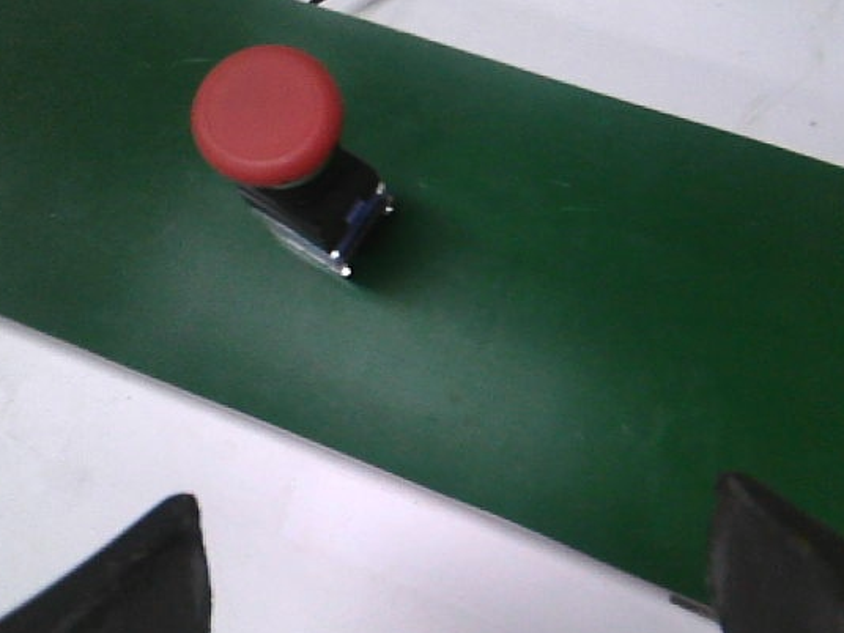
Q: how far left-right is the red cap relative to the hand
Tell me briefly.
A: 1.9 inches to the left, more or less.
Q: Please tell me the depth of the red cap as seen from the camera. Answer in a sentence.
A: It's 7.5 inches away.
